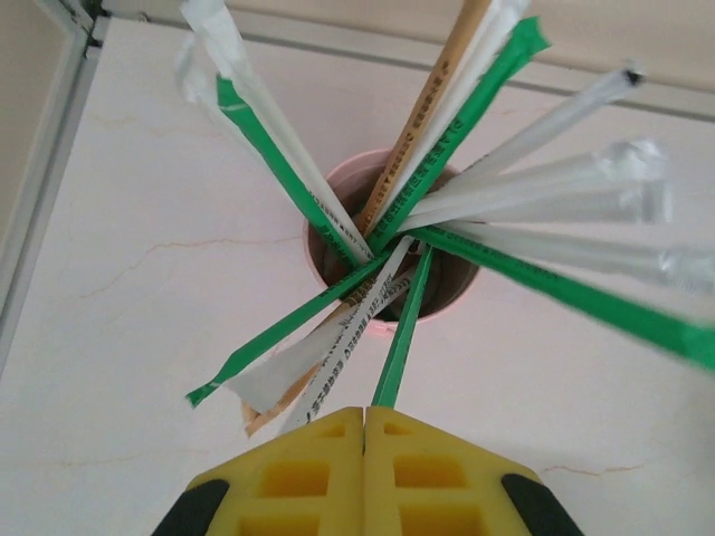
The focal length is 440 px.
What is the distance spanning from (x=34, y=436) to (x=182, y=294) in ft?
0.473

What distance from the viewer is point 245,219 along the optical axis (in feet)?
1.117

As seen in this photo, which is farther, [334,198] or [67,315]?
[67,315]

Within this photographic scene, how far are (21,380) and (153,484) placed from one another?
0.408 ft

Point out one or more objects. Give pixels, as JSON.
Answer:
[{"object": "green-wrapped straw", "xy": [404, 324]}]

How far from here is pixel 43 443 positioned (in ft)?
1.025

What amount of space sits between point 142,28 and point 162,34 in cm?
1.8

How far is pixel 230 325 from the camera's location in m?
0.327

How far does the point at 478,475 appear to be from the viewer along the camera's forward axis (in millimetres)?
64

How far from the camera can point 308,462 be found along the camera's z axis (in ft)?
0.233

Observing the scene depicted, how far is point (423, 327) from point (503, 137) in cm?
16.6

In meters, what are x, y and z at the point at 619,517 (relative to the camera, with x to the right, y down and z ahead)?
(0.187, 0.179, 0.310)

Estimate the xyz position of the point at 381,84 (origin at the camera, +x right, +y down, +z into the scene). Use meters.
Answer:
(0.019, -0.150, 0.360)

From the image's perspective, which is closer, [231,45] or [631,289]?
[231,45]

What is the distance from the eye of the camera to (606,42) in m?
0.349

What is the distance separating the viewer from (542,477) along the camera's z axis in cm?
31.4

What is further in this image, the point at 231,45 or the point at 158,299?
the point at 158,299

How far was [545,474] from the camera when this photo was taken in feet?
1.031
